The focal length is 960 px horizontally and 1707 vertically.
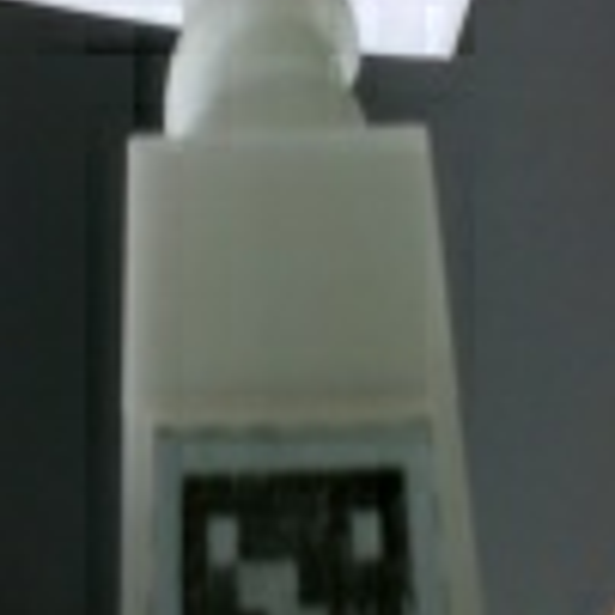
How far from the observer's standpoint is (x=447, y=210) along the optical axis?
277 millimetres

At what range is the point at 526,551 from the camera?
0.365 m

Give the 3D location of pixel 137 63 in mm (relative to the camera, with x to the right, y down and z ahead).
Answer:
(-43, -34, 240)

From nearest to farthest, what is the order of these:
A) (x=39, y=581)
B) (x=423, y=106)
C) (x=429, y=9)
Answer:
(x=429, y=9)
(x=423, y=106)
(x=39, y=581)

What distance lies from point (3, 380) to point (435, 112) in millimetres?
138

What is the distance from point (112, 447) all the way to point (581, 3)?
0.162 metres

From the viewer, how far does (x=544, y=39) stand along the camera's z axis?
25.1cm

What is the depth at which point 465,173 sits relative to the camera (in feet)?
0.885

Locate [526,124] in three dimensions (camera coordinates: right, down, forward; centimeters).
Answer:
(5.9, -2.8, 26.4)

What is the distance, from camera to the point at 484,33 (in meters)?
0.247

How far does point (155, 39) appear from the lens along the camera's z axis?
0.775 ft

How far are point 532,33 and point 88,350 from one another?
137 mm

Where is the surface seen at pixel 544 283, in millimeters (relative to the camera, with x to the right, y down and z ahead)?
(71, -4, 294)

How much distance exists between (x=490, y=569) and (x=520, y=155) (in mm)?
129

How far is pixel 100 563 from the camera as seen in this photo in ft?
1.126

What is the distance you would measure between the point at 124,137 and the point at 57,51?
0.91 inches

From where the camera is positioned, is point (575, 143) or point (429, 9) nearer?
point (429, 9)

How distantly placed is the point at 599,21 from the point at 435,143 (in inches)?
1.74

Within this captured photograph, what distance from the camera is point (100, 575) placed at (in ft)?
1.135

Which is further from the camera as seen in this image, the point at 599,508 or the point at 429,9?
the point at 599,508

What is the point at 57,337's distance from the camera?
284 mm

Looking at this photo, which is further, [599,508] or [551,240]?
[599,508]

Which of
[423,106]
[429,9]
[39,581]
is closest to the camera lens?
[429,9]
